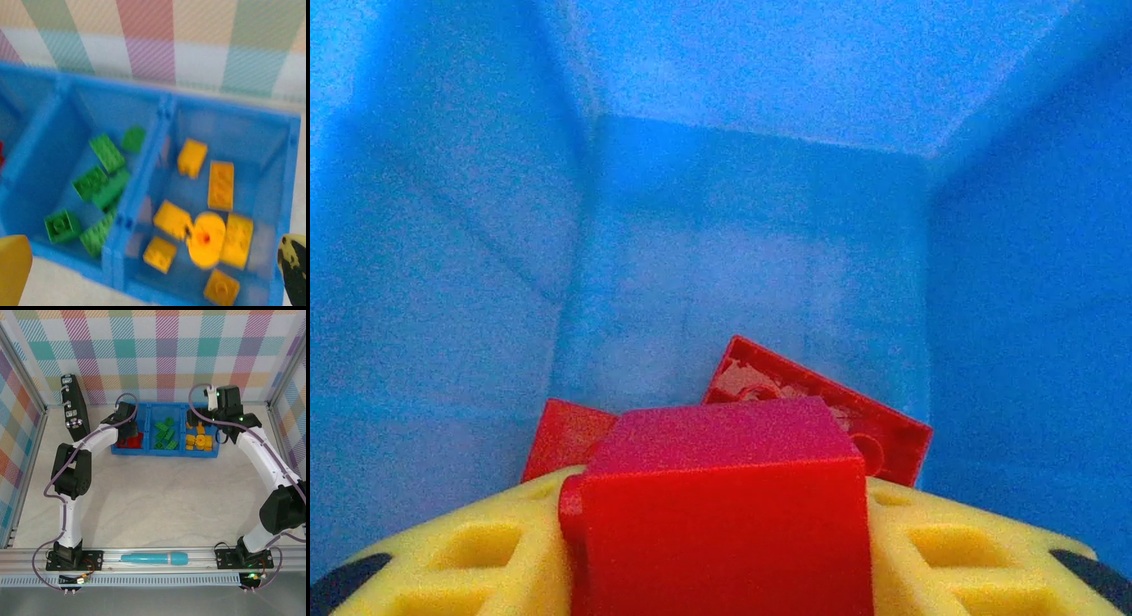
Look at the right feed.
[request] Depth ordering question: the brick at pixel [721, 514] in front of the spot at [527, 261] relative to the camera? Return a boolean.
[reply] True
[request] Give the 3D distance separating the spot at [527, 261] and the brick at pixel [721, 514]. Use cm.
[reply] 9.3 cm.
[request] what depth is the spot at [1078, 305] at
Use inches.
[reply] 4.5 in.
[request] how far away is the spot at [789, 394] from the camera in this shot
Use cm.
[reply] 15.6 cm.
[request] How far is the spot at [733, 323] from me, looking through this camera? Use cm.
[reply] 17.2 cm.
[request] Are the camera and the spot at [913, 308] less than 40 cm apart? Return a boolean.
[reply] True
